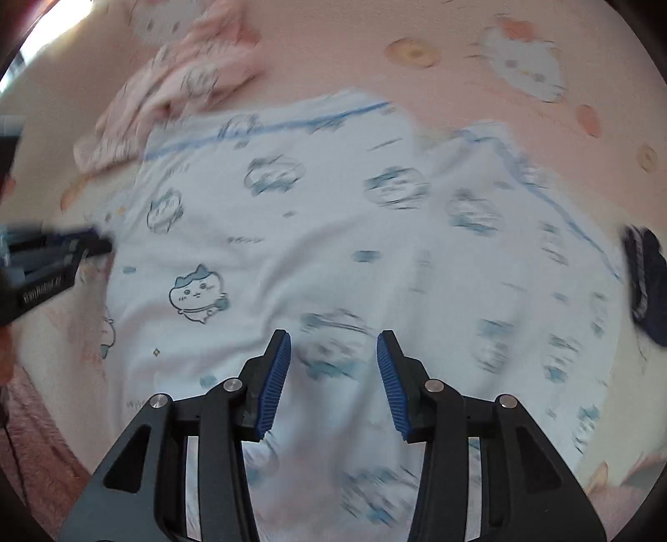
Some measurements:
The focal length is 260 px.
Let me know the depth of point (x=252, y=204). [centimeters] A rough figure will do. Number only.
16
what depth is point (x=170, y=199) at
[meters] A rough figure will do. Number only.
0.17
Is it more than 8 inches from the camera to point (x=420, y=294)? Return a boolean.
False
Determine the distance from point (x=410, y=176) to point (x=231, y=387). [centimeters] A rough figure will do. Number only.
17
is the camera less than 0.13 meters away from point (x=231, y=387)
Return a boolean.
True
